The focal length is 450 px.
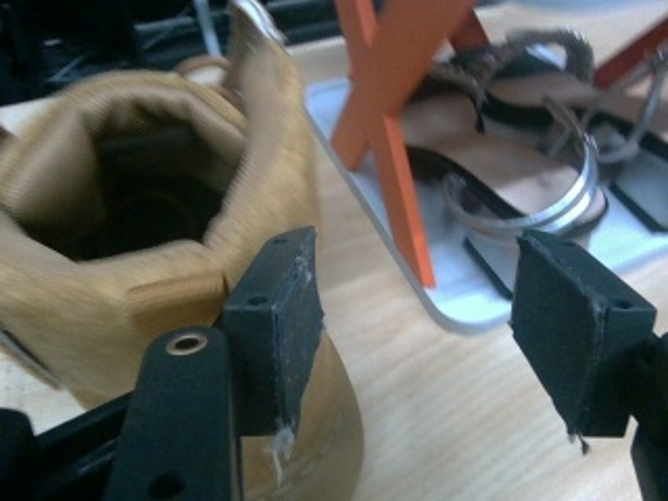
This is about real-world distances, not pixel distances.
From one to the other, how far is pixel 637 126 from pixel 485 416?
0.170 meters

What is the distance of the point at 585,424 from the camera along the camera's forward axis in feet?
0.248

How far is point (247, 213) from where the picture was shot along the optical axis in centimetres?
9.6

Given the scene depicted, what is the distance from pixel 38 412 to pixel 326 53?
377mm

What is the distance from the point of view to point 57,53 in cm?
147.5

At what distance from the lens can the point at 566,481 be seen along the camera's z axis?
183 millimetres

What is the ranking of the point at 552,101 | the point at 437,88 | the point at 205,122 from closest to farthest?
the point at 205,122
the point at 552,101
the point at 437,88

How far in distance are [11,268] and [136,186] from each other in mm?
59

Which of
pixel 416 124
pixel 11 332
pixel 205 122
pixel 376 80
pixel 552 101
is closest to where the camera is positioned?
pixel 11 332

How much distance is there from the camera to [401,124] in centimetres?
32.5

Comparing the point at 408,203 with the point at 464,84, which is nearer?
the point at 408,203

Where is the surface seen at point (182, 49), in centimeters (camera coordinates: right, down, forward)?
(-47.4, -63.8, 147.8)

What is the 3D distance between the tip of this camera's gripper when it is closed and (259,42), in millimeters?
83

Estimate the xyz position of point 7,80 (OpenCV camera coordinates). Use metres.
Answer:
(-0.734, -0.385, 1.091)

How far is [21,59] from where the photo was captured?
1.217 metres

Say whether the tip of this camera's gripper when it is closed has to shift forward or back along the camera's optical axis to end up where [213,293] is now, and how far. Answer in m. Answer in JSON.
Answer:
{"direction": "back", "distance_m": 0.024}

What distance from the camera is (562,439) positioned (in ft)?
0.637

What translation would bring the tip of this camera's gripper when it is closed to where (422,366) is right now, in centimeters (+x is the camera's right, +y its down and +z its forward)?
(2.4, 5.0, 11.1)

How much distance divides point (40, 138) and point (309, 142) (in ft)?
0.221

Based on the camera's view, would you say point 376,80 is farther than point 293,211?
Yes

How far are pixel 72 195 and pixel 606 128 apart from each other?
0.919ft

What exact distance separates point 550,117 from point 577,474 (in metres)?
0.242

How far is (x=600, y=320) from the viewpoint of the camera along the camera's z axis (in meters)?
0.070

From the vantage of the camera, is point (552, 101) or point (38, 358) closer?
point (38, 358)

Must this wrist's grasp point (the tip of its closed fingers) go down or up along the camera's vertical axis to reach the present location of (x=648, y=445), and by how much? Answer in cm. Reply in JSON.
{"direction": "down", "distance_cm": 2.2}

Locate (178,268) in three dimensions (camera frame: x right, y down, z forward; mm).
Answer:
(-31, 4, 95)

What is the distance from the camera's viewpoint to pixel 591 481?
182mm
